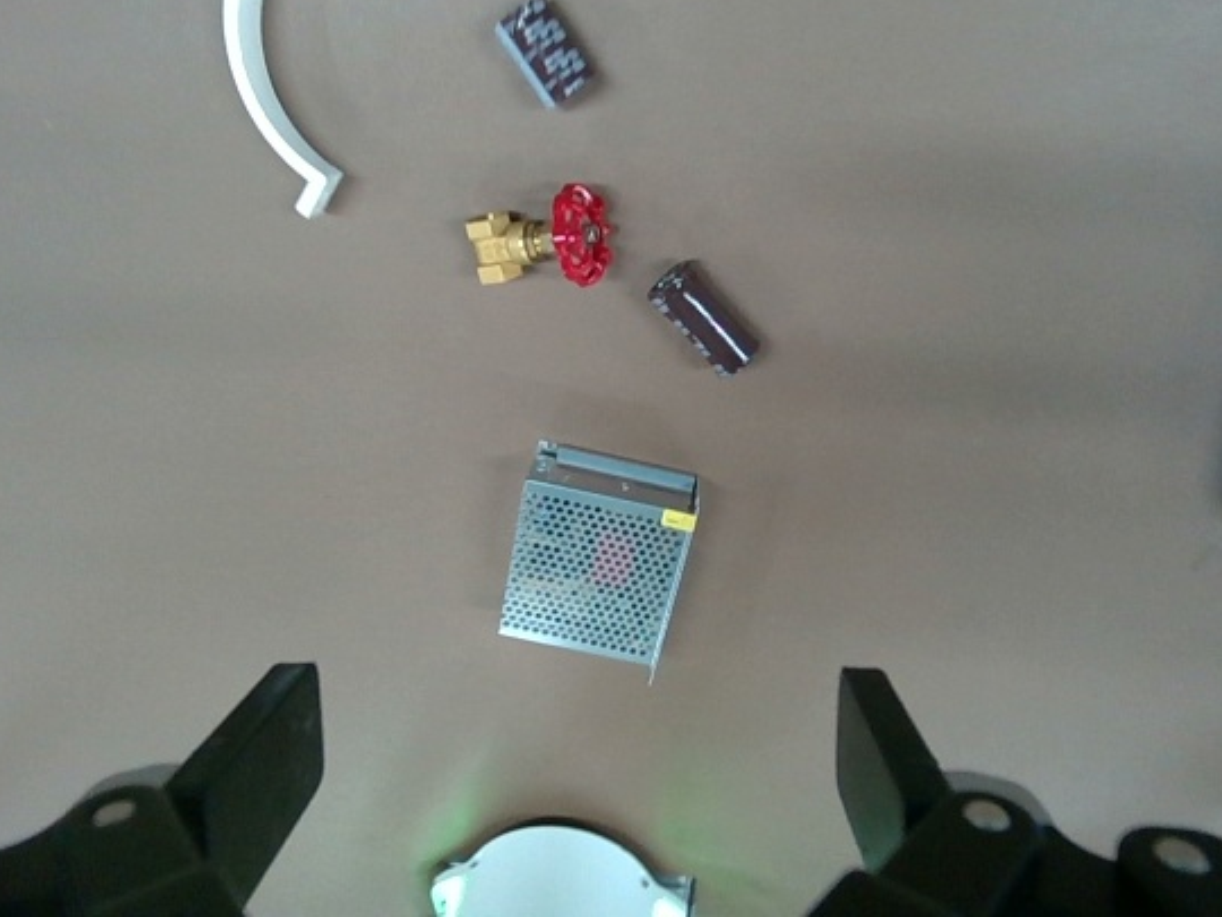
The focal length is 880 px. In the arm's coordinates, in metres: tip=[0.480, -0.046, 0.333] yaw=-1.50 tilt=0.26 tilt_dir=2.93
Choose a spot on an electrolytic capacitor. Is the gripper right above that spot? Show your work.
Electrolytic capacitor: at (707, 318)
Going straight down, the gripper lands at: (656, 300)
Error right in the image ≈ 0.026 m
Error up in the image ≈ -0.010 m
Image right, in the arm's axes = (cos(yaw), sin(yaw)) = (cos(-1.50), sin(-1.50)) = (0.071, -0.997)
Image up, in the arm's axes = (-sin(yaw), cos(yaw)) = (0.997, 0.071)
Move = error right × image right + error up × image up = 0.026 × (0.071, -0.997) + (-0.010) × (0.997, 0.071) = (-0.008, -0.027) m
Target = tip + move = (0.480, -0.046) + (-0.008, -0.027) = (0.472, -0.073) m
Length of the move = √((-0.008)² + (-0.027)²) = 0.028 m
Lined up (within 0.02 m)? 0.028 ≥ 0.02, so no
